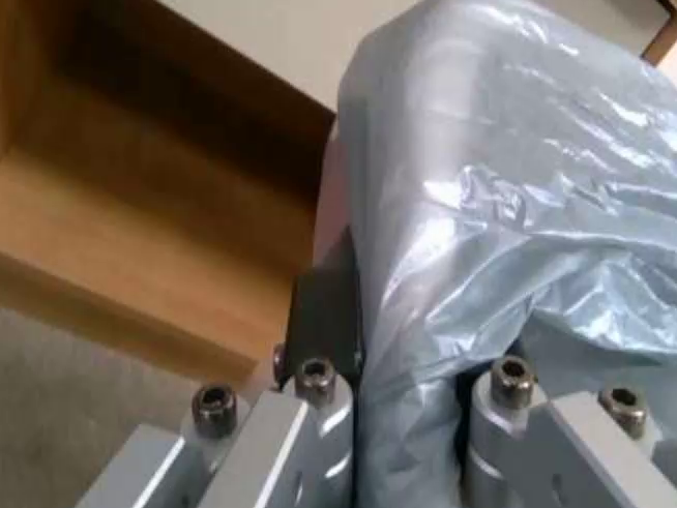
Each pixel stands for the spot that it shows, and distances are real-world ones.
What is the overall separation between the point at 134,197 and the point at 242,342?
153mm

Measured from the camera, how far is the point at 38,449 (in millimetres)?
405

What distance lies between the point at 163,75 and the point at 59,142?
166 millimetres

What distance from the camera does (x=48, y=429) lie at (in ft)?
1.365

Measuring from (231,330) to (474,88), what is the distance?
38.5 centimetres

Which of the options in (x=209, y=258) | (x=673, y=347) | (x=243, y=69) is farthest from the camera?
(x=243, y=69)

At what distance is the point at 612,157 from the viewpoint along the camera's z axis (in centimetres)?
13.5

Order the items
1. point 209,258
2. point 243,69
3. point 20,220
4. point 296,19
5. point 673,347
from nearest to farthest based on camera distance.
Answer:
1. point 673,347
2. point 296,19
3. point 20,220
4. point 209,258
5. point 243,69

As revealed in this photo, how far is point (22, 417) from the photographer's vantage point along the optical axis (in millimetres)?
411

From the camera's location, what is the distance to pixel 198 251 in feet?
1.656

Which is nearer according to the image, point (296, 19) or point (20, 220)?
point (296, 19)

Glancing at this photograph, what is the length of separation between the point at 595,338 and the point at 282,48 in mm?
238

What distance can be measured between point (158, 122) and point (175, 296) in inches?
7.18

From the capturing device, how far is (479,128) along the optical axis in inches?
4.89

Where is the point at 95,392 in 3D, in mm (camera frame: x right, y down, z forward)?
(-216, 93, 450)

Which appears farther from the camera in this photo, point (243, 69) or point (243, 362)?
point (243, 69)

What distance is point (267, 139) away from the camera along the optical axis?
0.663 meters

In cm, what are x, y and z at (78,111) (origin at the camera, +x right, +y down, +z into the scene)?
(-26.4, -10.8, 51.2)

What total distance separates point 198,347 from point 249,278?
0.083 m

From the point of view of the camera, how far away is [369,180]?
124 mm

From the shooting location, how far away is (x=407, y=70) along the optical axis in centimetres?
12.6

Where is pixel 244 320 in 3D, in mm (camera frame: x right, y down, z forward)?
(-91, 49, 493)

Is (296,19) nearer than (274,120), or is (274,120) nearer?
(296,19)
